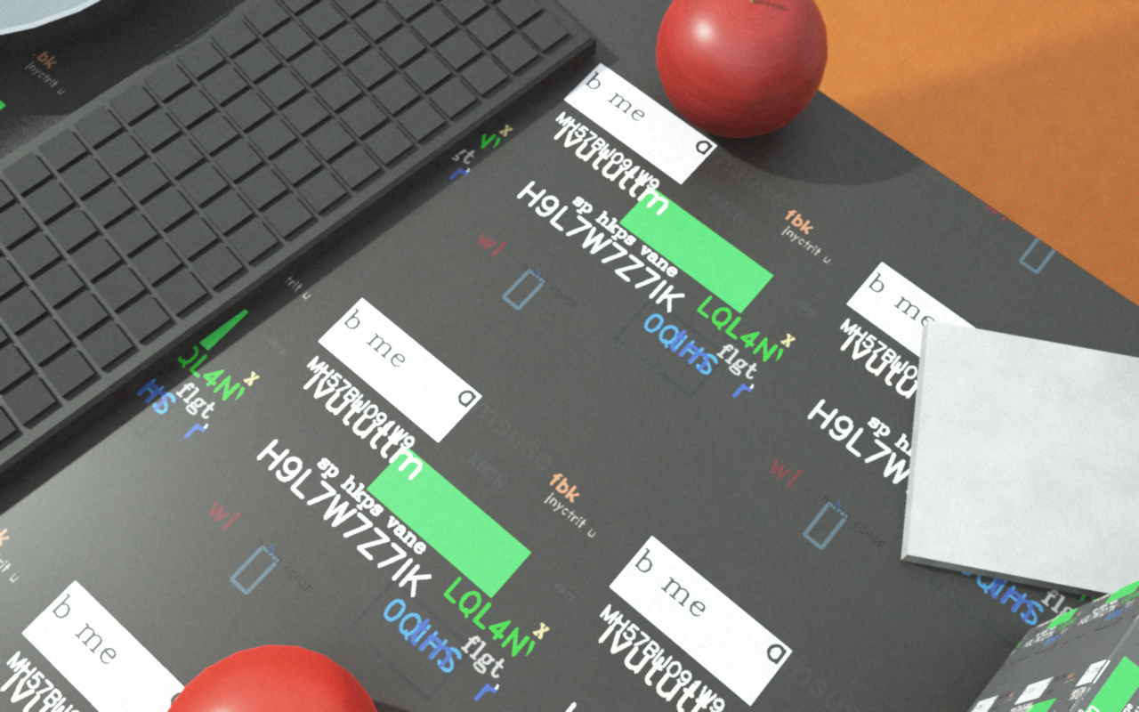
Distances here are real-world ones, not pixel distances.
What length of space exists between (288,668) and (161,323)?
0.17m

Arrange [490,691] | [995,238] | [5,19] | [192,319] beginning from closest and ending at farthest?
1. [490,691]
2. [192,319]
3. [995,238]
4. [5,19]

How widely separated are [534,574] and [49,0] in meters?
0.38

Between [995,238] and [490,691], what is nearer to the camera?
[490,691]

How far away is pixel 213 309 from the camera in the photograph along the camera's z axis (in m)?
0.52

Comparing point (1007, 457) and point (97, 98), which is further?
point (97, 98)

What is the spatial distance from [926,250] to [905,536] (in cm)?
13.7

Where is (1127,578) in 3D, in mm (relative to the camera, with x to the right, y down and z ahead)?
(225, 90, 477)

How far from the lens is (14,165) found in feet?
1.76

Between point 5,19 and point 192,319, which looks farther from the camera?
point 5,19

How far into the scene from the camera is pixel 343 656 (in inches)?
18.62

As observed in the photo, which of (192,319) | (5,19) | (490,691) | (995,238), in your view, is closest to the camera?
(490,691)

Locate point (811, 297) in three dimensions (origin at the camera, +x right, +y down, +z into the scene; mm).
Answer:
(109, -26, 534)

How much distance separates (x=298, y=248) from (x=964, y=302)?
299 mm

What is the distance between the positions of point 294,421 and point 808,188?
25.8 cm

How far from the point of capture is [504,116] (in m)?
0.56

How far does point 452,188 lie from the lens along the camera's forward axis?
1.819ft

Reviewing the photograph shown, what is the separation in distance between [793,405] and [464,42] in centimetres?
23.1

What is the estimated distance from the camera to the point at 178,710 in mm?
405

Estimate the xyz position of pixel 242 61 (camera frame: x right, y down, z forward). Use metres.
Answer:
(-0.154, -0.139, 0.560)

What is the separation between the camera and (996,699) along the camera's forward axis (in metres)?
0.44

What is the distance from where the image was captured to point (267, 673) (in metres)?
0.41

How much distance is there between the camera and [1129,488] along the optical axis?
0.49 metres
